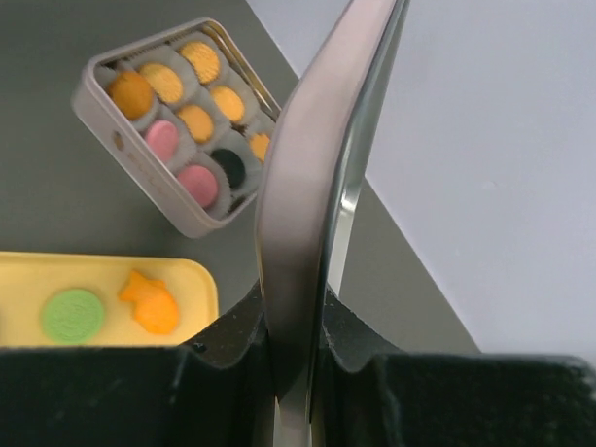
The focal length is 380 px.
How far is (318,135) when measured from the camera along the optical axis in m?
0.074

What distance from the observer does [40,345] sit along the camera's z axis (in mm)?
287

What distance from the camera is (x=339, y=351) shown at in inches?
2.89

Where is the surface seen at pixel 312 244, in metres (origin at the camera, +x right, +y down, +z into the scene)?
(0.003, 0.004, 0.076)

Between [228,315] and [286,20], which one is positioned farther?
[286,20]

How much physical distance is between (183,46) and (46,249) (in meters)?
0.265

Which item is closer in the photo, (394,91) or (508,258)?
(394,91)

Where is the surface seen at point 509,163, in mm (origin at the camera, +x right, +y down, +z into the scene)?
(297, -84, 525)

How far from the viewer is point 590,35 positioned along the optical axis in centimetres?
40.5

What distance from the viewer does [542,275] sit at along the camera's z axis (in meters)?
0.602

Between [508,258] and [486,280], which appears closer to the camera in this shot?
[508,258]

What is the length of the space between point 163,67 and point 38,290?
10.02 inches

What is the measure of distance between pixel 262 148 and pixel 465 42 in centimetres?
28.5

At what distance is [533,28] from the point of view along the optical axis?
0.426 meters

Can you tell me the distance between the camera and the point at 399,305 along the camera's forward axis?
24.10 inches

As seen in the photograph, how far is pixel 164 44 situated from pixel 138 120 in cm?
9.7

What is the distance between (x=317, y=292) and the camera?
0.268ft

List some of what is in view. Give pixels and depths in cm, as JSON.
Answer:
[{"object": "metal lid", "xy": [303, 182], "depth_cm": 7.4}, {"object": "tin", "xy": [120, 154], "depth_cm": 35.9}]
